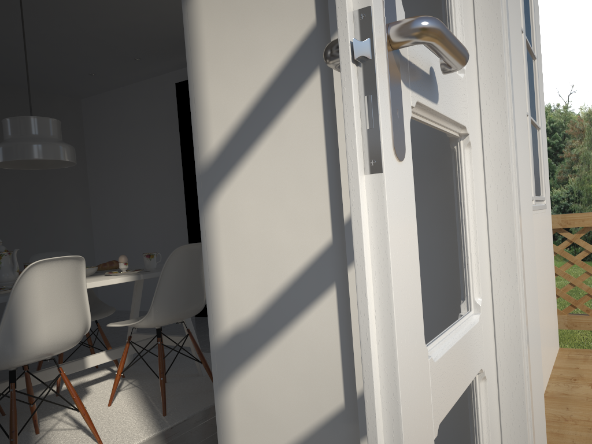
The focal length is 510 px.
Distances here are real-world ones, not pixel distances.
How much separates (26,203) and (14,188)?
21 cm

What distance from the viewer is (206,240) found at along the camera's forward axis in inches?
62.0

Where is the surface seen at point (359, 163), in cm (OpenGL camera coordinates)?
(7, 9, -57)

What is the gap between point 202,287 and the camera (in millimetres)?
2638

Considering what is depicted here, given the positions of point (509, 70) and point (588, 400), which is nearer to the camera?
point (509, 70)

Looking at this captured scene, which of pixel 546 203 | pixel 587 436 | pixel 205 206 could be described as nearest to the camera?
pixel 205 206

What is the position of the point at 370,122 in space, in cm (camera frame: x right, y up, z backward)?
(8, 13, -58)

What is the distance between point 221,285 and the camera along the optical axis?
61.2 inches

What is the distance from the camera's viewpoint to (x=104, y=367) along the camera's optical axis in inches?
134

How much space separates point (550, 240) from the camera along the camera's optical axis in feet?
12.1

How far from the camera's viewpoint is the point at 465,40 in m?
0.95

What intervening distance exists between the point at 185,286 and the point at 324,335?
4.23 ft

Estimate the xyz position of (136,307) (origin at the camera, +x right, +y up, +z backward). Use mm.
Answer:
(-1026, -420, -3299)

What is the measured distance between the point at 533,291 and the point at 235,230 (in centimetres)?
81

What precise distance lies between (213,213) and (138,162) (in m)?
4.57

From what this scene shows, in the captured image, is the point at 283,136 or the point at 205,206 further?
the point at 205,206

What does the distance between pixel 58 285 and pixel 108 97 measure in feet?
15.2

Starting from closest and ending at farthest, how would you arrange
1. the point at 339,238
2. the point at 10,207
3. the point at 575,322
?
the point at 339,238 < the point at 575,322 < the point at 10,207

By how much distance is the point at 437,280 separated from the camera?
1.17 m

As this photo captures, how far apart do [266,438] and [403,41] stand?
1236 millimetres

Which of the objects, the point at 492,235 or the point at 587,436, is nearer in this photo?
the point at 492,235

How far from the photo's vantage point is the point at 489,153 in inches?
40.4

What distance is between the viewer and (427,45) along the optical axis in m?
0.61
